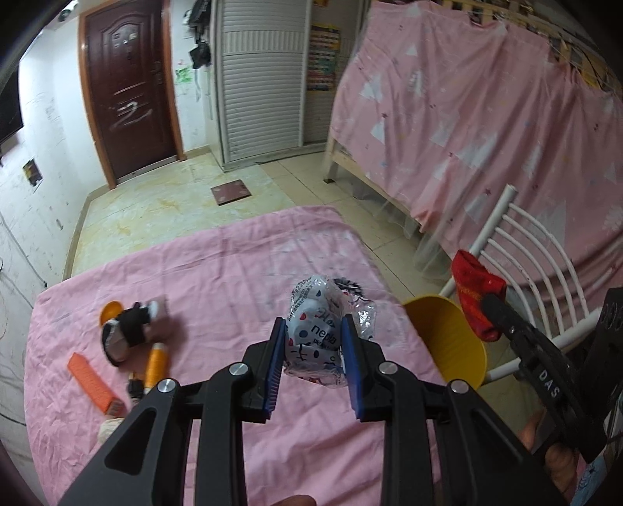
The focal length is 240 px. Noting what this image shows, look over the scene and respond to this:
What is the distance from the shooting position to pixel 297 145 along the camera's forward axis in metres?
2.068

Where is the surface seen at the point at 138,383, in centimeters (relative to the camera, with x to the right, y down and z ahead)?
(-17.1, 11.6, 16.6)

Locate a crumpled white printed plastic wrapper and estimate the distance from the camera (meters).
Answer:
(315, 331), 0.113 meters

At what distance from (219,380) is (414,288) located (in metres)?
1.308

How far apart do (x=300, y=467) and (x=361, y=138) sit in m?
1.570

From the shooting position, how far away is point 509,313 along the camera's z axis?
12.3 centimetres

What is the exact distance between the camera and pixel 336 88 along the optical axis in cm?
180.6

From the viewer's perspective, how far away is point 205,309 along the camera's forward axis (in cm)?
24.5

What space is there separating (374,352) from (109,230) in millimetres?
2072

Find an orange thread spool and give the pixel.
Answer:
(156, 362)

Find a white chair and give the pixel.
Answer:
[518, 249]

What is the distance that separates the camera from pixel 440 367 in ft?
1.524

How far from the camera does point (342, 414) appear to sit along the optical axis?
0.183 m

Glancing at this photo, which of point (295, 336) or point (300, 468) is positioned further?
point (300, 468)

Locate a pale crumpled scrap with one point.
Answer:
(111, 428)

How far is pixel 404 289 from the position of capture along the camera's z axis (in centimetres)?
122.9

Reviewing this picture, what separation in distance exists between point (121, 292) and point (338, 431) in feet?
1.004

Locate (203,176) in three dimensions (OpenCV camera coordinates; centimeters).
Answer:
(-95.0, -77.8, 183.1)

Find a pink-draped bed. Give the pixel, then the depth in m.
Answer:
(487,117), 0.706 m

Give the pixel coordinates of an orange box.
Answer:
[95,378]

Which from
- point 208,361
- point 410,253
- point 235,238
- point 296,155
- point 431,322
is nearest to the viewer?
point 208,361

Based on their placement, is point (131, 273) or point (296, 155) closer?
point (131, 273)

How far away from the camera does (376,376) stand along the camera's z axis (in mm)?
76
